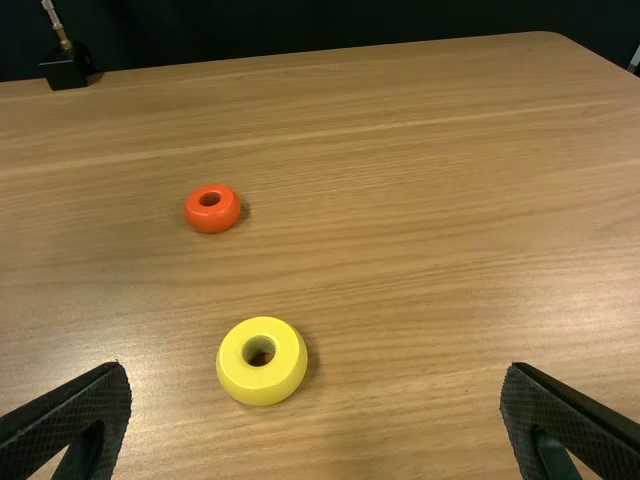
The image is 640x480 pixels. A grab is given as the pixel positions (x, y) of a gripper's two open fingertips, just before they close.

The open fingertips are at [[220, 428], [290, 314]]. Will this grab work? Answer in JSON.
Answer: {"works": true}

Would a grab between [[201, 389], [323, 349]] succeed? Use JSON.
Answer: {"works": true}

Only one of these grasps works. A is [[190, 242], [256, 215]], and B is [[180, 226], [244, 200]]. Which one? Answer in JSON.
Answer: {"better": "B", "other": "slips"}

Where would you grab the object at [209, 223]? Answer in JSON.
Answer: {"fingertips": [[173, 225], [254, 204]]}

